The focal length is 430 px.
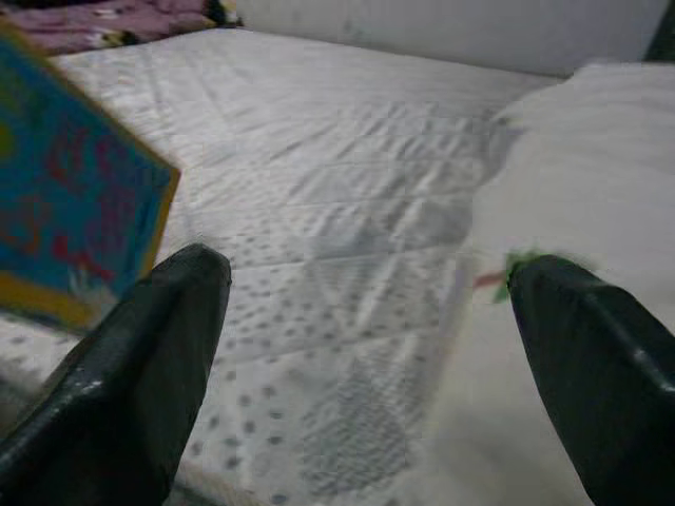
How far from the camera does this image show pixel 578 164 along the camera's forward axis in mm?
277

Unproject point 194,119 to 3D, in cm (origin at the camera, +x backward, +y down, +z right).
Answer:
(-68.0, -20.4, -22.7)

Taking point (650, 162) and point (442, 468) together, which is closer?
point (442, 468)

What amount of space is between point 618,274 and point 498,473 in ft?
0.331

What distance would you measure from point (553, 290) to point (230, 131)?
63.2 cm

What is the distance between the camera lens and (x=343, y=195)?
506 mm

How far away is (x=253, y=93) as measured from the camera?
2.735ft

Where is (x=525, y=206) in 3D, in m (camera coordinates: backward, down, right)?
(-0.271, -0.026, 0.119)

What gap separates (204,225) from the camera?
16.70 inches

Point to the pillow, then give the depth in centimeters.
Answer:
(591, 158), 27.6 centimeters

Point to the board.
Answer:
(64, 211)

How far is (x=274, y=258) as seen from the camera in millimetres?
388

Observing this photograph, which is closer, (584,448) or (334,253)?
(584,448)

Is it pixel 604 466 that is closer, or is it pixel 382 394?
pixel 604 466

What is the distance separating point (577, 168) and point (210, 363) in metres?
0.268

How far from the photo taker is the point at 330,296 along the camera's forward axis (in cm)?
35.2

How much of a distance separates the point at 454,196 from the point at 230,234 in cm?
28.0

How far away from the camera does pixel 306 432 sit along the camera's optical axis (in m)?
0.249

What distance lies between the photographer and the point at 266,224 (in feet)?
1.430
